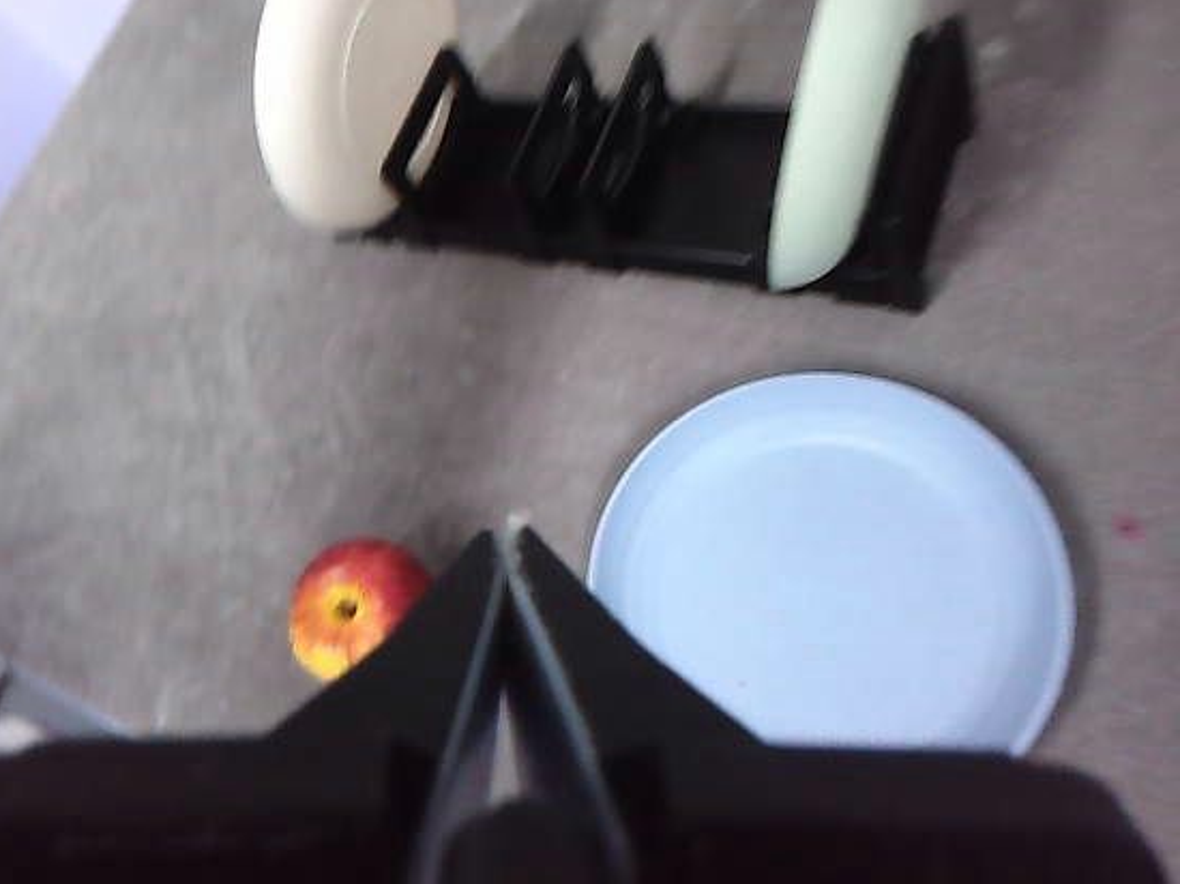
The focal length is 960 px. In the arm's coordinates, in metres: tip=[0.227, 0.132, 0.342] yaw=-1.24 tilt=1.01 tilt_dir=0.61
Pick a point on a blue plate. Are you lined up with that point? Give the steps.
Blue plate: pixel (839, 556)
Spot straight below the gripper: (836, 850)
Error right in the image ≈ 0.024 m
Error up in the image ≈ 0.118 m
Image right, in the arm's axes = (cos(yaw), sin(yaw)) = (cos(-1.24), sin(-1.24)) = (0.325, -0.946)
Image up, in the arm's axes = (-sin(yaw), cos(yaw)) = (0.946, 0.325)
Move = error right × image right + error up × image up = 0.024 × (0.325, -0.946) + 0.118 × (0.946, 0.325) = (0.119, 0.016) m
New position = tip + move = (0.227, 0.132) + (0.119, 0.016) = (0.346, 0.148) m
Distance to move = √(0.119² + 0.016²) = 0.120 m
Lined up (within 0.02 m)? 0.120 ≥ 0.02, so no
